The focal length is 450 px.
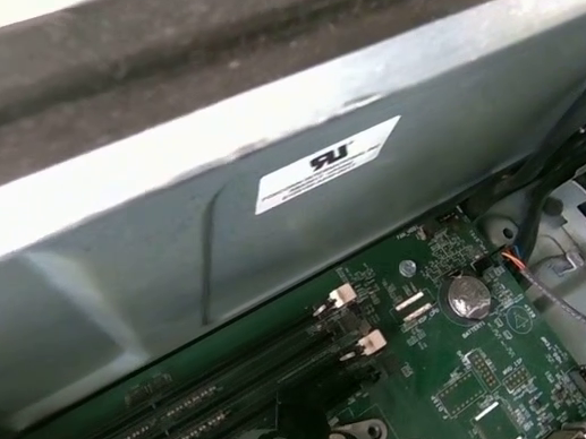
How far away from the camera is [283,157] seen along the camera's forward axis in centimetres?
7.3

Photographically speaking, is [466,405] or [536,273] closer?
[466,405]

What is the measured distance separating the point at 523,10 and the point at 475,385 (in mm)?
171

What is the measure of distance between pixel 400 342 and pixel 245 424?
0.072 m

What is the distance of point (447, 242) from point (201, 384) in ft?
0.417

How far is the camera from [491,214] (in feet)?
0.788

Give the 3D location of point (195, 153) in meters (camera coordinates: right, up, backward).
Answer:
(-0.008, 0.005, -0.036)

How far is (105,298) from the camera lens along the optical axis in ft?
0.285

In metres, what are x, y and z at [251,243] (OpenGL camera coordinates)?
(-0.010, -0.006, -0.106)

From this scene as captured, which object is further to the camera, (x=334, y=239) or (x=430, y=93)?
(x=334, y=239)

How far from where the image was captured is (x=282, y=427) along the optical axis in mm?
112

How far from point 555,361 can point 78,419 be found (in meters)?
0.196

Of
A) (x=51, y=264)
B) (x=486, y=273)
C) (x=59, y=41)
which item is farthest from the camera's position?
(x=486, y=273)

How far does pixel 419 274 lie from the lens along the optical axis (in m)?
0.203

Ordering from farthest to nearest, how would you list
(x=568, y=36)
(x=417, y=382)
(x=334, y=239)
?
(x=417, y=382) > (x=334, y=239) > (x=568, y=36)

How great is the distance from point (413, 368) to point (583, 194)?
13.3cm

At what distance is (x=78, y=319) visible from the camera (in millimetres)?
93

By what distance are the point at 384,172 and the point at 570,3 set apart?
0.208 feet

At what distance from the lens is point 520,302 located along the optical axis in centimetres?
20.7

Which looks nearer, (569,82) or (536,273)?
(569,82)

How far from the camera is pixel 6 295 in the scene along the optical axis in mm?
68

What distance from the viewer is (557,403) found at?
19.0 cm

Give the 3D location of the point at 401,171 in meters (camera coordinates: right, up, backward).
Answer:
(0.029, 0.013, -0.123)
